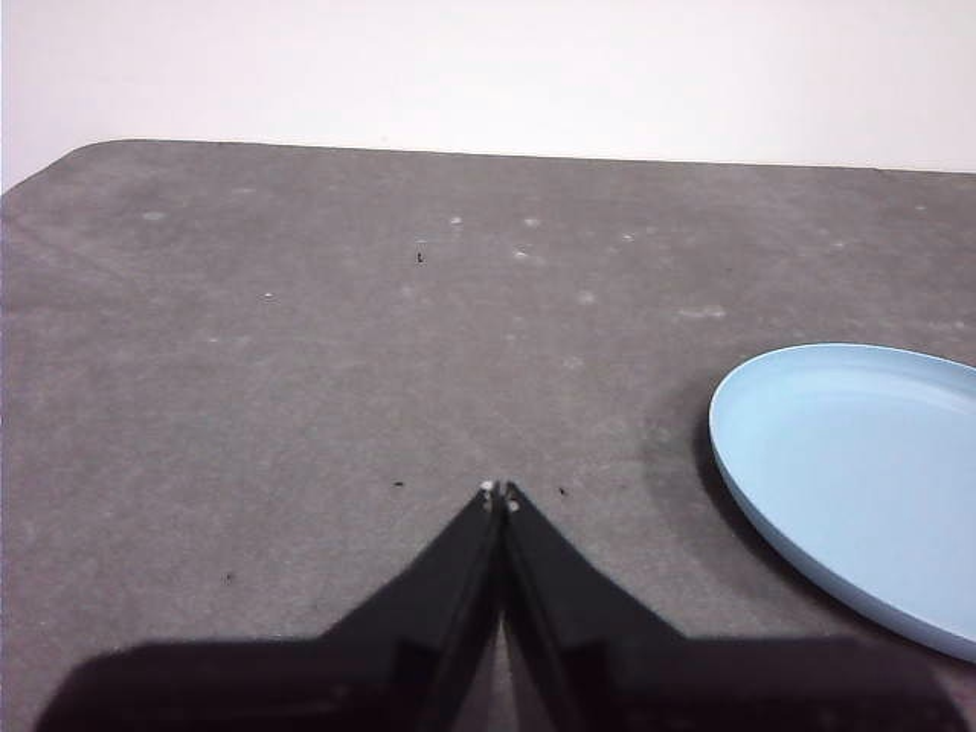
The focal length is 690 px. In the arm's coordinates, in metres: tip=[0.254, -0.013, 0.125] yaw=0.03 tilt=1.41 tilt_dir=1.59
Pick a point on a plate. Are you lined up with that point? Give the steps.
Plate: at (854, 475)
Going straight down, the gripper lands: below the image
Offset right in the image ≈ 0.176 m
Offset up in the image ≈ 0.159 m
Image right, in the arm's axes = (cos(yaw), sin(yaw)) = (cos(0.03), sin(0.03)) = (1.000, 0.030)
Image up, in the arm's axes = (-sin(yaw), cos(yaw)) = (-0.030, 1.000)
Move = offset right · image right + offset up · image up = 0.176 · (1.000, 0.030) + 0.159 · (-0.030, 1.000) = (0.171, 0.164) m
Target = tip + move = (0.254, -0.013) + (0.171, 0.164) = (0.425, 0.151) m
Length of the move = √(0.171² + 0.164²) = 0.237 m
Lined up (within 0.02 m)? 0.237 ≥ 0.02, so no
